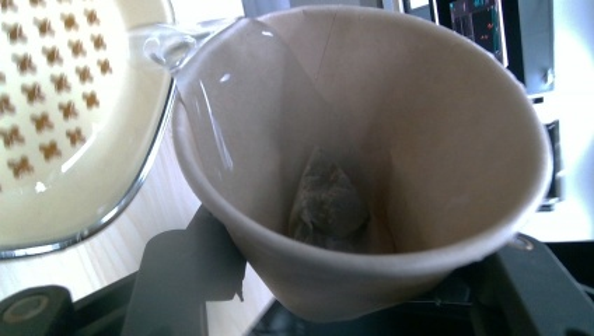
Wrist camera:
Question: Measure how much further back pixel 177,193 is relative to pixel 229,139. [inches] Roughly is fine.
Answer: Estimated 8 inches.

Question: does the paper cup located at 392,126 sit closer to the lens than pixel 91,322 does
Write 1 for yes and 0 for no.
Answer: 0

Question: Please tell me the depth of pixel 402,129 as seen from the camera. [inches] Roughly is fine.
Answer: That's 4 inches.

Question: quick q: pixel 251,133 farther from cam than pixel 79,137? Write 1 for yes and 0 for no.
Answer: 0

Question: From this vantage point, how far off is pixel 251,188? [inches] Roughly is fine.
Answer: 4 inches, roughly.

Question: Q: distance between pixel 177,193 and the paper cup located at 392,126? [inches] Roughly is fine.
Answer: It comes to 9 inches.

